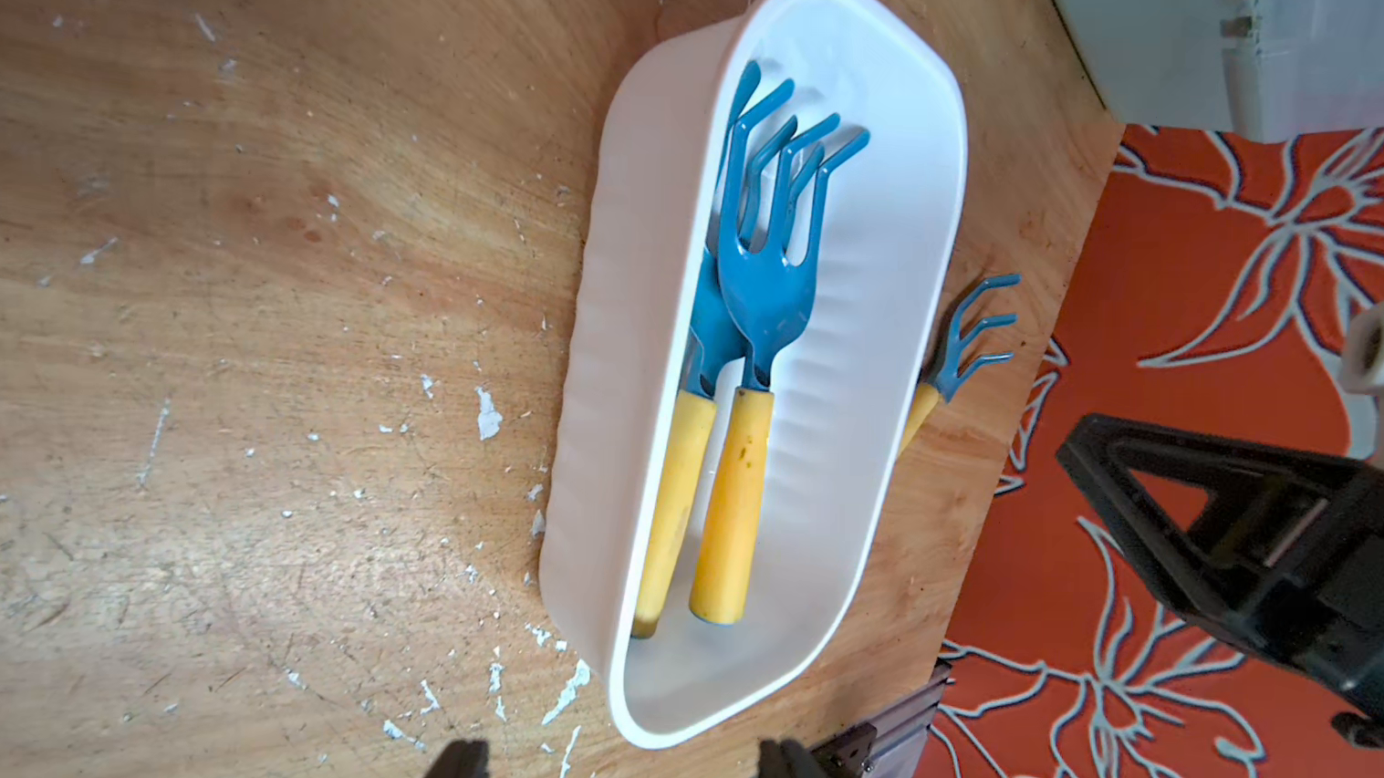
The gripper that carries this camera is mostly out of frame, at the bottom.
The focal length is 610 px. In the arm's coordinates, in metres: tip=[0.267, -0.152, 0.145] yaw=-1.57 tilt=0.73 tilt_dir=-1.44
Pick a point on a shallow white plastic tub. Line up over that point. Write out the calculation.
Shallow white plastic tub: at (821, 37)
Spot straight below the gripper: (330, 474)
Error right in the image ≈ 0.157 m
Error up in the image ≈ 0.117 m
Image right, in the arm's axes = (cos(yaw), sin(yaw)) = (cos(-1.57), sin(-1.57)) = (0.001, -1.000)
Image up, in the arm's axes = (-sin(yaw), cos(yaw)) = (1.000, 0.001)
Move = error right * image right + error up * image up = 0.157 * (0.001, -1.000) + 0.117 * (1.000, 0.001) = (0.117, -0.157) m
New position = tip + move = (0.267, -0.152) + (0.117, -0.157) = (0.384, -0.309) m
Length of the move = sqrt(0.117^2 + (-0.157)^2) = 0.196 m
Lined up before moving (within 0.02 m)? 0.196 >= 0.02, so no
